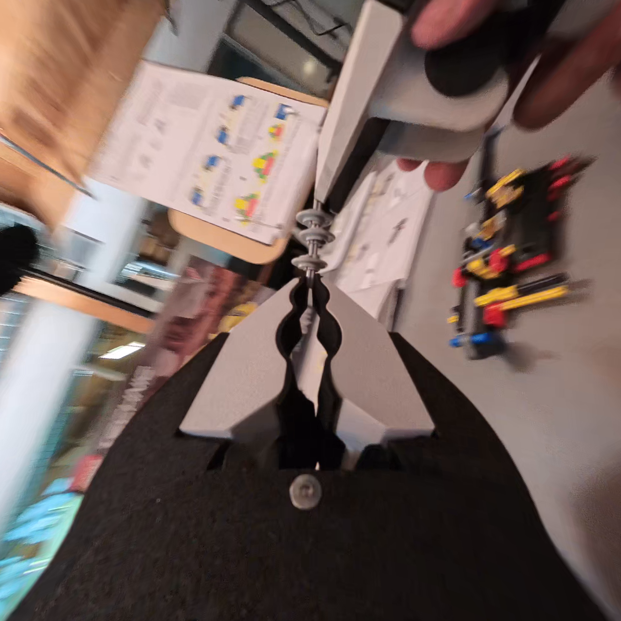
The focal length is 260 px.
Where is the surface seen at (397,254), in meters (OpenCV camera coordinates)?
(0.103, -0.066, 0.305)

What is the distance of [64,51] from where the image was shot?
273.0cm

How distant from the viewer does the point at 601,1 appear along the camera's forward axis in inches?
3.62

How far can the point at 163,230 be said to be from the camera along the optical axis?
4.010 meters

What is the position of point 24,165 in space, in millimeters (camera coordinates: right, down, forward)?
(-3122, -1585, 2840)

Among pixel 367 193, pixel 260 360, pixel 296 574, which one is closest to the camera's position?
pixel 296 574

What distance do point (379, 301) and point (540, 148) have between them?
0.165 meters

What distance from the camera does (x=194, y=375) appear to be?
7.9 cm

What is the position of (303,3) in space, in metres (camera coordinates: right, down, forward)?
(-0.106, -4.466, 3.785)

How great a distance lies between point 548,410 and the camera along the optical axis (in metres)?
0.123

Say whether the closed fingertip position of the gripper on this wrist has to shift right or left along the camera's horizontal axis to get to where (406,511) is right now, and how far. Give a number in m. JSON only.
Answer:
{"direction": "right", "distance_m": 0.017}

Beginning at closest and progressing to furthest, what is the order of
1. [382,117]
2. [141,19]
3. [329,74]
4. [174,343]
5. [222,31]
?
[382,117] < [174,343] < [329,74] < [141,19] < [222,31]

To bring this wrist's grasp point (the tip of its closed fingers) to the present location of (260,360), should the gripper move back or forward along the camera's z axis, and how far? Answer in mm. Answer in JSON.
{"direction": "back", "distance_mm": 69}

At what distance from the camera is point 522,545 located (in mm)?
46

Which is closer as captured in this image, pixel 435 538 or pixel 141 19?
pixel 435 538

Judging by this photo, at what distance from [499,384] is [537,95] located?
143mm

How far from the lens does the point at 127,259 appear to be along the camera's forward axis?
361.2cm

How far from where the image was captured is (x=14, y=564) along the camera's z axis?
3540 mm

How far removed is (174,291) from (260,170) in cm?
27.6

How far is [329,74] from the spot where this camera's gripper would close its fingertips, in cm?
82.2

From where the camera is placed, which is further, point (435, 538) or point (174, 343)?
point (174, 343)

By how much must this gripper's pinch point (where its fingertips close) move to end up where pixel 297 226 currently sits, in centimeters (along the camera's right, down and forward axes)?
(-2.7, -15.6, 37.7)

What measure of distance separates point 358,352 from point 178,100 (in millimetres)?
700

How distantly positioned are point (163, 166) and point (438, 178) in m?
0.579

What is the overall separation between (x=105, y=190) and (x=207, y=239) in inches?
156.62

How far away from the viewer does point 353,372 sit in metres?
0.080

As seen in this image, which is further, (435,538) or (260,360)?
(260,360)
